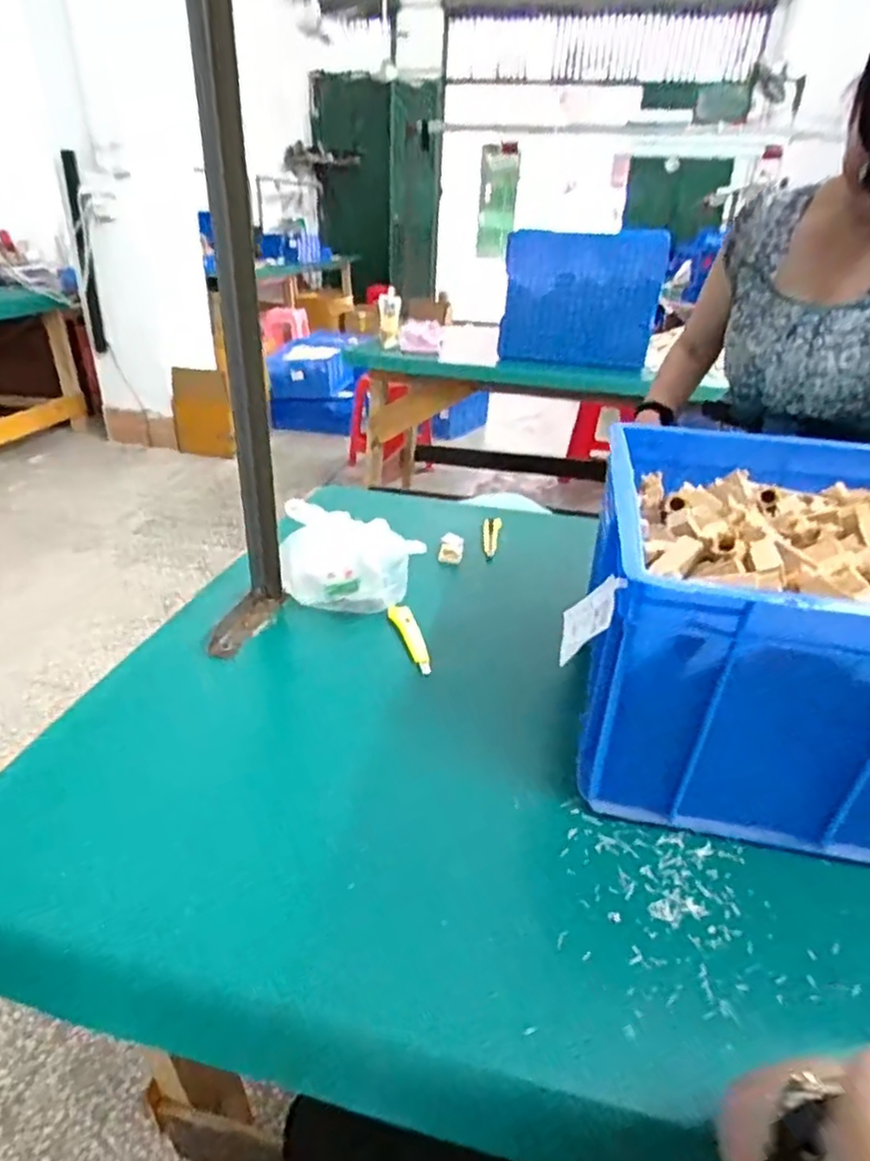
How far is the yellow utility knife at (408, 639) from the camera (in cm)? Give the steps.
Edge pixels: (393, 605), (431, 671)
Real size parallel to the image plane ~ 9.1 cm
Apparent size = sqrt((431 - 393)**2 + (671 - 605)**2) = 76 px
Focal length ~ 660 px
Depth = focal length * real size / apparent size = 660 * 9.1 / 76 = 79.0 cm
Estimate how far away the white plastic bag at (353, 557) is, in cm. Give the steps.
Edge pixels: (279, 550), (426, 550)
Real size parallel to the image plane ~ 18.7 cm
Apparent size = 426 - 279 = 147 px
Depth = focal length * real size / apparent size = 660 * 18.7 / 147 = 84.0 cm
